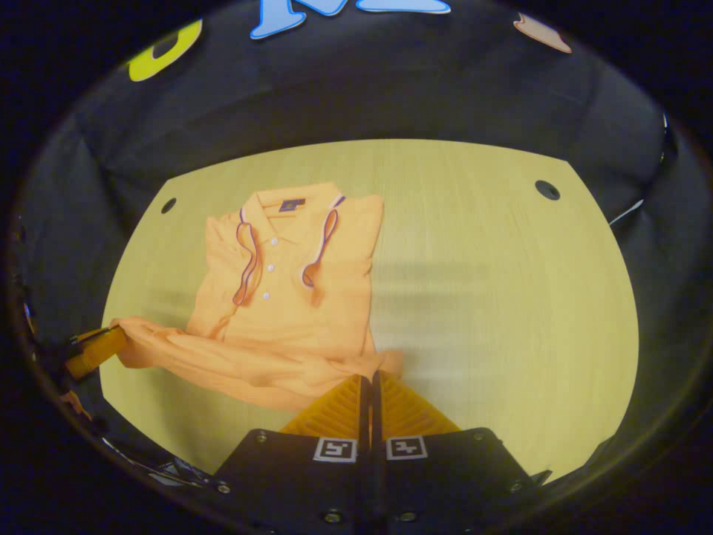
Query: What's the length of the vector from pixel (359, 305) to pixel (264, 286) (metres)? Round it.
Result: approx. 0.13 m
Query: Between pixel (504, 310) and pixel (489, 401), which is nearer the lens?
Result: pixel (489, 401)
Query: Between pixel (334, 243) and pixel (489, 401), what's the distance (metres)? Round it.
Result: approx. 0.29 m
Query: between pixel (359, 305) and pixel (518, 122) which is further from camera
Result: pixel (518, 122)
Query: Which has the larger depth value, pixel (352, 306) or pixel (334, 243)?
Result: pixel (334, 243)
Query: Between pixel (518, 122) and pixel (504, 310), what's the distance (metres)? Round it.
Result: approx. 0.45 m
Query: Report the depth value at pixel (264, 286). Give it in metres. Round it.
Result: approx. 0.31 m
